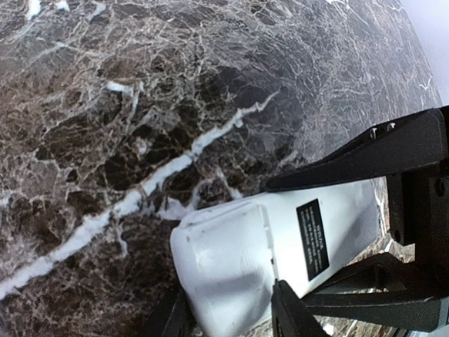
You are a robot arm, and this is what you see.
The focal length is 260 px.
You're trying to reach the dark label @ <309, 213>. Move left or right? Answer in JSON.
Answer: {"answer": "right"}
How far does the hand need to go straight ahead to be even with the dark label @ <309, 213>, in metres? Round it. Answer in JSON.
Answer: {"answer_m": 0.03}
